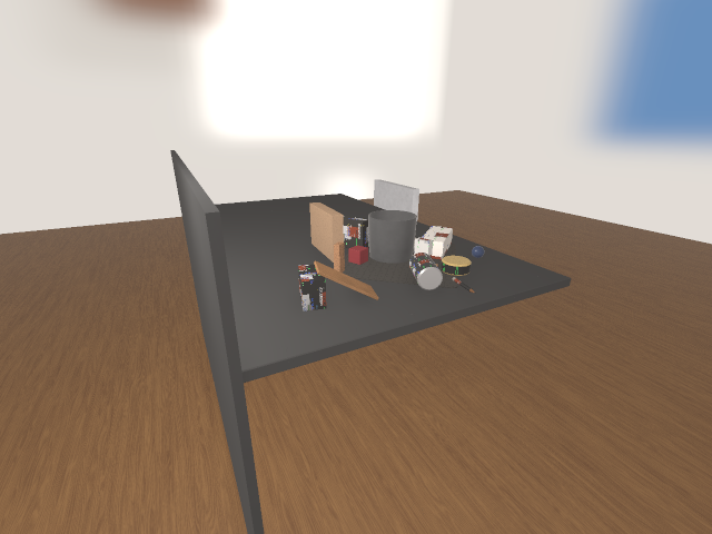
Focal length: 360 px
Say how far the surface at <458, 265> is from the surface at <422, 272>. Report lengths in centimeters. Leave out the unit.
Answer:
16.0
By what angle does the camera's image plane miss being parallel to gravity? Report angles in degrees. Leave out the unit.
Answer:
21
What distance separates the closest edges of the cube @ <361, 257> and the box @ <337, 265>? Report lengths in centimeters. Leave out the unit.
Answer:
6.7
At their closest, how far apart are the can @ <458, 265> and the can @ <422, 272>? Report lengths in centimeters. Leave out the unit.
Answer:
3.7
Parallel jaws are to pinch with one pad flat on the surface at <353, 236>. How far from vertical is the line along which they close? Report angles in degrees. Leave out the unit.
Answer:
90
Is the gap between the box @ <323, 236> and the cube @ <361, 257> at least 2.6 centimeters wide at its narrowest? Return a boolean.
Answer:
false
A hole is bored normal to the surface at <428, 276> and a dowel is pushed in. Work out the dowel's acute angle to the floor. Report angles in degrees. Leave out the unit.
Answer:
1
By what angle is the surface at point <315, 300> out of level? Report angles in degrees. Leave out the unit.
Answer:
90
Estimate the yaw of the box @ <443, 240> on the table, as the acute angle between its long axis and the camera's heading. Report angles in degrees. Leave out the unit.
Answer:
23
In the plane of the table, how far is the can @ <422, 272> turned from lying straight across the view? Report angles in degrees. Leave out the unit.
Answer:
87
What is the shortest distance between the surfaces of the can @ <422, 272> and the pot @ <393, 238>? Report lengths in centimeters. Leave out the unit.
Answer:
8.6
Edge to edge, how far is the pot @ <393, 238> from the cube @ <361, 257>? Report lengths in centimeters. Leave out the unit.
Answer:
1.9
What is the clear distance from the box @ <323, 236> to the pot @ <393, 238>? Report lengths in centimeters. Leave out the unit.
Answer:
8.7
